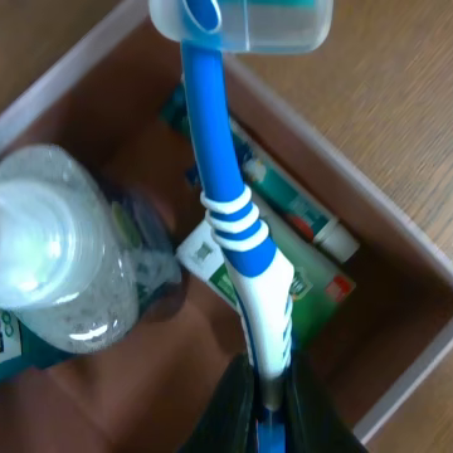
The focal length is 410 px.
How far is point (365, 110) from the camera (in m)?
0.260
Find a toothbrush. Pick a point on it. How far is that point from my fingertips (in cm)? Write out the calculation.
Where the fingertips would meet: pixel (270, 372), depth ≈ 9.5 cm
Toothbrush: pixel (257, 264), depth ≈ 7.8 cm
Forward = object depth − fingertip depth = 7.8 − 9.5 = -1.7 cm
Right of the fingertips ≈ -0.2 cm
Down from the fingertips ≈ -2.7 cm
Distance = √(forward² + right² + down²) = √((-1.7)² + (-0.2)² + (-2.7)²) = 3.2 cm
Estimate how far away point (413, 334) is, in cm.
18.4
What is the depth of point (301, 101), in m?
0.261
